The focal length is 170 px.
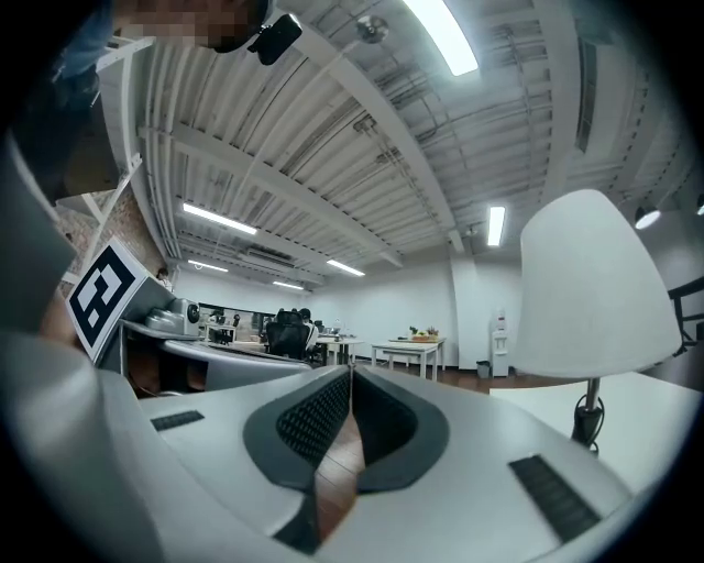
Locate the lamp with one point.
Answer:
(594,286)

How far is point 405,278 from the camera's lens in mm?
3958

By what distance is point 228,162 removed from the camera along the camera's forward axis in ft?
4.348

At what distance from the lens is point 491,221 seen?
173.6 centimetres

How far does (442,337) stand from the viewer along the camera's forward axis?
123.42 inches

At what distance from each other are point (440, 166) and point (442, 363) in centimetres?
346.3

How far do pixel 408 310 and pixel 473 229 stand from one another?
2.264 m

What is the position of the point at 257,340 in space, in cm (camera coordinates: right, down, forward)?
(-286.5, 183.9, 453.7)

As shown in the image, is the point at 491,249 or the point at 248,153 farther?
the point at 491,249

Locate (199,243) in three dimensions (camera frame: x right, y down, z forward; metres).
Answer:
(-3.566, -0.873, 3.042)

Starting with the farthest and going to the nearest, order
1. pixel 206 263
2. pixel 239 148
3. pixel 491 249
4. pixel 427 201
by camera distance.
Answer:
pixel 206 263
pixel 491 249
pixel 427 201
pixel 239 148

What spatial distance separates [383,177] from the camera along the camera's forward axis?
193.5 cm

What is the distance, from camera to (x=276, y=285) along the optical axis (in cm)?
511.6

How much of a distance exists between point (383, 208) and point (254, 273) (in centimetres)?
398.3

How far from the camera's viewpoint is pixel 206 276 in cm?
372.7

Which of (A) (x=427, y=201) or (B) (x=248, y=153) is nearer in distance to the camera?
(B) (x=248, y=153)

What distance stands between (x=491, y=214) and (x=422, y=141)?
1.220 metres

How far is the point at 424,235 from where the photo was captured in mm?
3196
